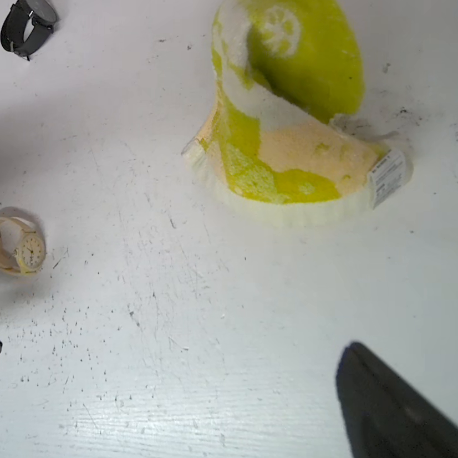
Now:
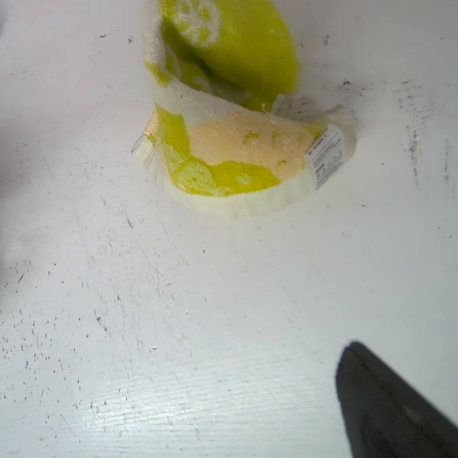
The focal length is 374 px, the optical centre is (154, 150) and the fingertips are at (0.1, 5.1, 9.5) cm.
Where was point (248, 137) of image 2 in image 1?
[319, 147]
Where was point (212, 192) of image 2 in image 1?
[270, 199]
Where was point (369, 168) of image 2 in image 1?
[420, 196]
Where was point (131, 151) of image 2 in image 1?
[180, 153]
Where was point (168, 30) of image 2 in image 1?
[252, 37]
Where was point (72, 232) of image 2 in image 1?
[113, 225]
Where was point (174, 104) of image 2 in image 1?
[253, 107]
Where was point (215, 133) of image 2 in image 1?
[289, 139]
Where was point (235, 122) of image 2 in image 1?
[309, 131]
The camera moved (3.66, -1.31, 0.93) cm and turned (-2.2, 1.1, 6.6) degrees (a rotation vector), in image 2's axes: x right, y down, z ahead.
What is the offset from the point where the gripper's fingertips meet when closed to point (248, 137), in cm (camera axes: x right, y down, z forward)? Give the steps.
Match in image 1: (319, 147)
Lens distortion: small
With the camera's turn undone = (319, 147) rotated by (2.2, -1.1, -6.6) degrees = (309, 114)
Disparity in x = 309 - 248 = 61 px
Pixels from centre = 309 - 154 = 155 px
Depth = (focal length * move right - pixels from centre * move ahead) / disparity = (374 * 3.66 - 155 * 0.93) / 61 = (1368.84 - 144.15) / 61 = 1224.69 / 61 = 20.1 cm
Right of the camera = (x - centre x) * depth / focal length = (248 - 154) * 20.1 / 374 = 5.1 cm
Down from the camera = (y - centre y) * depth / focal length = (137 - 150) * 20.1 / 374 = -0.7 cm
From the fingertips = (right, down, depth) - fingertips = (5.1, -0.7, 20.1) - (0.1, 5.1, 9.5) = (5.0, -5.8, 10.6) cm
Between the fingers? no
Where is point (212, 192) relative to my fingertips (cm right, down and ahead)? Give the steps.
Match in image 1: (270, 199)
Lens distortion: small
With the camera's turn undone = (270, 199) rotated by (2.2, -1.1, -6.6) degrees = (266, 171)
Disparity in x = 266 - 212 = 54 px
Pixels from centre = 266 - 154 = 112 px
Depth = (focal length * move right - pixels from centre * move ahead) / disparity = (374 * 3.66 - 112 * 0.93) / 54 = (1368.84 - 104.16) / 54 = 1264.68 / 54 = 23.4 cm
Right of the camera = (x - centre x) * depth / focal length = (212 - 154) * 23.4 / 374 = 3.6 cm
Down from the camera = (y - centre y) * depth / focal length = (192 - 150) * 23.4 / 374 = 2.6 cm
From the fingertips = (right, down, depth) - fingertips = (3.6, 2.6, 23.4) - (0.1, 5.1, 9.5) = (3.5, -2.5, 13.9) cm
Between the fingers? no
